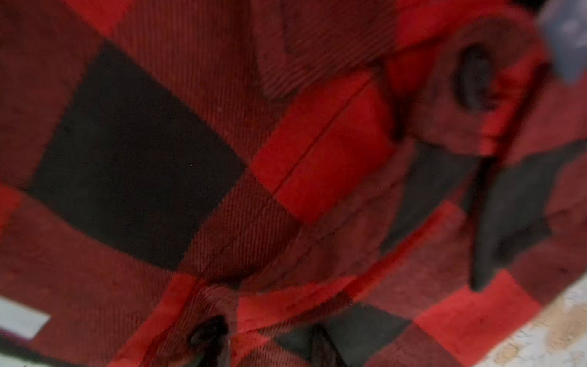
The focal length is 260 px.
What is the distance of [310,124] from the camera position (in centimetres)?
7.1

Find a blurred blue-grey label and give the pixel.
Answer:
(586, 14)

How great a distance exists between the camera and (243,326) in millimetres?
84

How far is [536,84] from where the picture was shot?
6.8cm

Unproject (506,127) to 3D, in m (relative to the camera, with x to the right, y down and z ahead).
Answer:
(0.056, -0.014, 0.073)

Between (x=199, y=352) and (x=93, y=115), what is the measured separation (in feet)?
0.26

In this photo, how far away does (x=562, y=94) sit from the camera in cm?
7.0

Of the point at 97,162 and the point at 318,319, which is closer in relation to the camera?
the point at 97,162

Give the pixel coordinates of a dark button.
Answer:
(473, 78)

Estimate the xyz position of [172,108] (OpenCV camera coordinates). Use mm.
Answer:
(-31, -18, 63)

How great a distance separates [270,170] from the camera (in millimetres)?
73

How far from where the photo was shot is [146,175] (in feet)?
0.22

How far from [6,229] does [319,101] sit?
0.09m

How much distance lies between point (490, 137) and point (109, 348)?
13.3cm

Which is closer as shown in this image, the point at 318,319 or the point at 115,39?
the point at 115,39

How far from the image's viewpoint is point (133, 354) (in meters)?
0.09

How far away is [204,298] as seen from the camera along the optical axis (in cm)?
8.1

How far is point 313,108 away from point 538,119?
58mm
